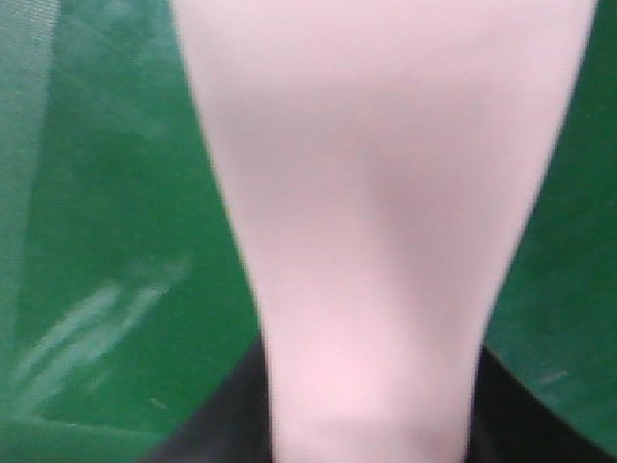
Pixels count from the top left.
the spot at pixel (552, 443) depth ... 75 millimetres
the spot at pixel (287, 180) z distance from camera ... 79 millimetres
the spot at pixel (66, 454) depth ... 243 millimetres
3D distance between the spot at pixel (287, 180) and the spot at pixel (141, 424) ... 181 millimetres
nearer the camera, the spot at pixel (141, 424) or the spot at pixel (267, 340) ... The spot at pixel (267, 340)
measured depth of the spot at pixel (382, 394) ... 93 millimetres
